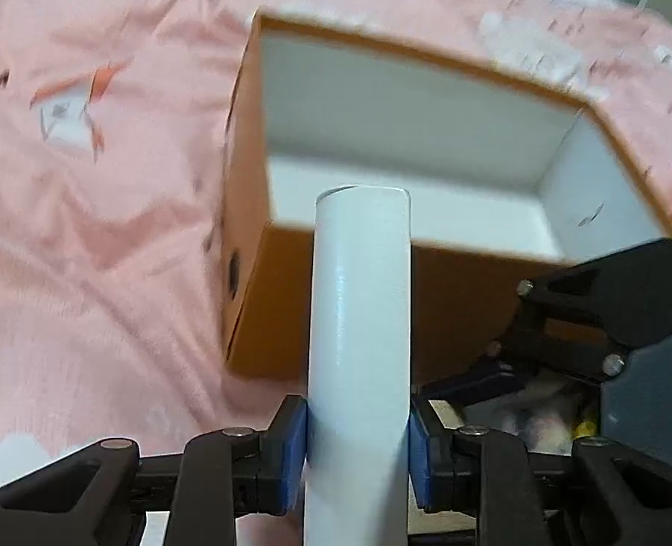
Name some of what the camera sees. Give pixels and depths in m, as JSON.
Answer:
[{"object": "pink cloud-print bed cover", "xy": [23, 150], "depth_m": 0.316}, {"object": "flat white rectangular box", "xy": [360, 343], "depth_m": 0.144}]

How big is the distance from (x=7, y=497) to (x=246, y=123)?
257 millimetres

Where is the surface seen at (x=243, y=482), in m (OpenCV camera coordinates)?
(-0.018, 0.039, 0.098)

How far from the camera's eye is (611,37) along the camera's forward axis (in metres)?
0.895

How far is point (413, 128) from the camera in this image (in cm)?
44.7

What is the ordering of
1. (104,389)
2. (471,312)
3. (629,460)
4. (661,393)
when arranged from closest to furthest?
(629,460), (661,393), (104,389), (471,312)

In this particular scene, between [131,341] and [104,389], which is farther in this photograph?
[131,341]

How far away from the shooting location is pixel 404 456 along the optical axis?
0.135m

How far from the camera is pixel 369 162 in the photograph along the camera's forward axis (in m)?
0.464

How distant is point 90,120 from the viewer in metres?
0.389

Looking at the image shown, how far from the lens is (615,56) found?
0.790 m

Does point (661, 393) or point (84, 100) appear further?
point (84, 100)

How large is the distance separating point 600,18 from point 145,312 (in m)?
1.043

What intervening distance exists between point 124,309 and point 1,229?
0.083 metres

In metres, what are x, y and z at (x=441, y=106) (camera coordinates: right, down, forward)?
(0.084, -0.135, 0.430)

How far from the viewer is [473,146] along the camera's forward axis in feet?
1.530

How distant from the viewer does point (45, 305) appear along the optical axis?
0.231 metres

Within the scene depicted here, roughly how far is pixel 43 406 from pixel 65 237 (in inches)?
5.74
